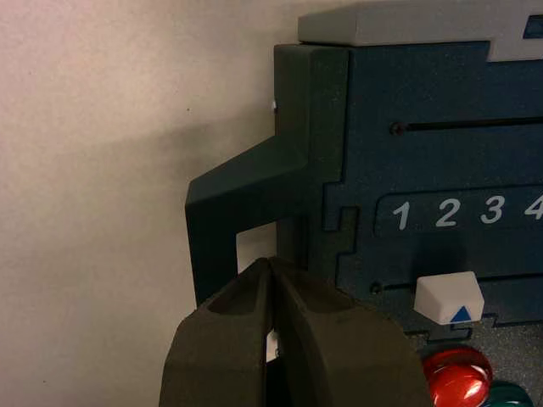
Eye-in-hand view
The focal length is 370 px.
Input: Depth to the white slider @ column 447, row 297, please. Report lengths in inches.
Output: It's about 4.4 in away.
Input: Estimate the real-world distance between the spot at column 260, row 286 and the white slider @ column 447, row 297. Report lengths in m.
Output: roughly 0.055 m
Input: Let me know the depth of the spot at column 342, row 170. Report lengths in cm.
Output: Around 10.3 cm.
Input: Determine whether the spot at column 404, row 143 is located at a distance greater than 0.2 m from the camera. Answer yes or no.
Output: no
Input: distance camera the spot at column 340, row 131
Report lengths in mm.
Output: It's about 99 mm away.
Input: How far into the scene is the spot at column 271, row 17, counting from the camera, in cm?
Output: Estimated at 13.4 cm.
